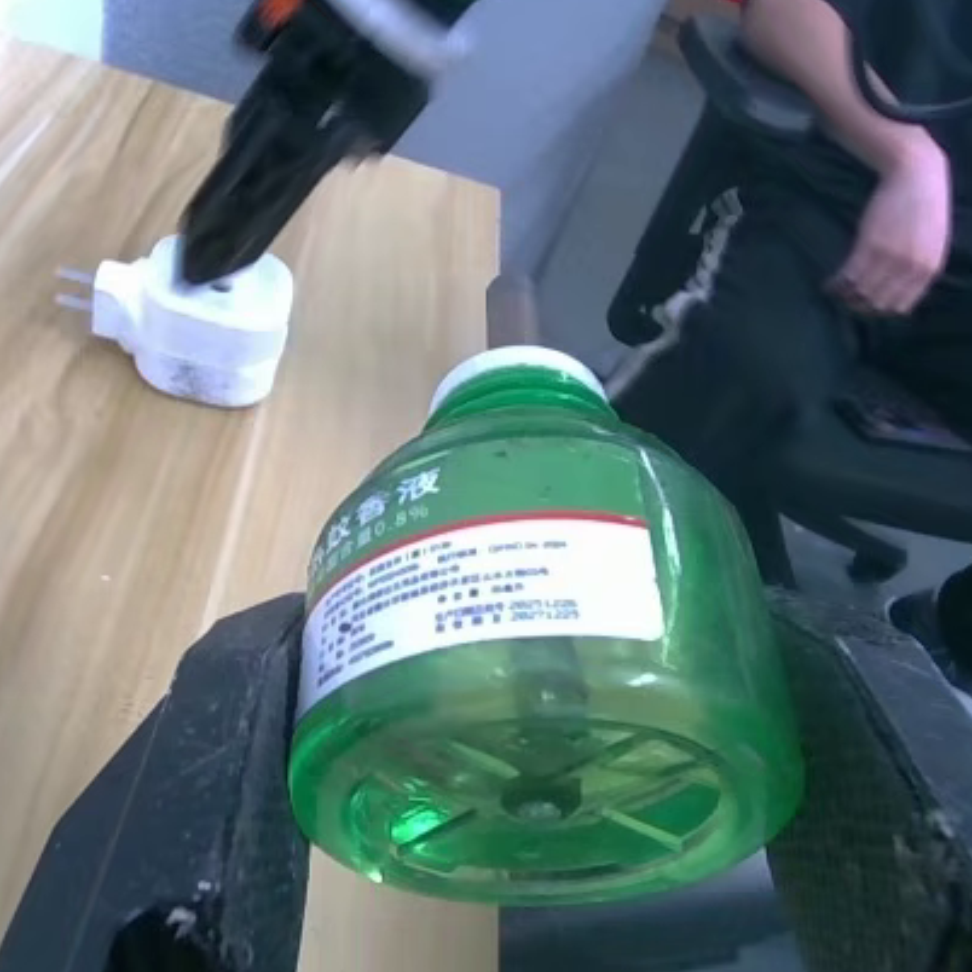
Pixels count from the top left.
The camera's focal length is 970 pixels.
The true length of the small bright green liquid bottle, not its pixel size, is 2 inches.
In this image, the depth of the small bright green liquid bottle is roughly 3 inches.
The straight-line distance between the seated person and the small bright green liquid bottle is 38 inches.
